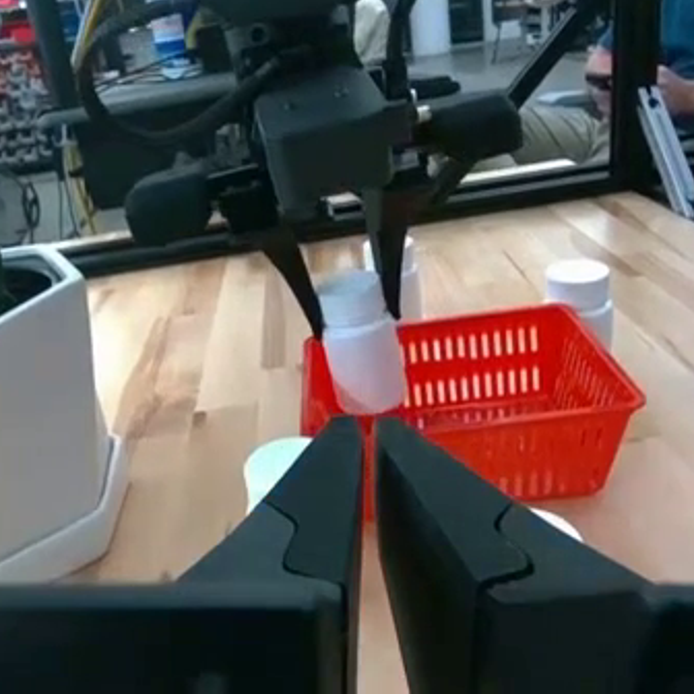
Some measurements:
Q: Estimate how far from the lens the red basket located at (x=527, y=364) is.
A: approx. 40.5 cm
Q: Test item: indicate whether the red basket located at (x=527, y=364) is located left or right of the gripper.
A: right
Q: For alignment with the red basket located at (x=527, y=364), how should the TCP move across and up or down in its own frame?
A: right by 12.3 cm, down by 10.3 cm
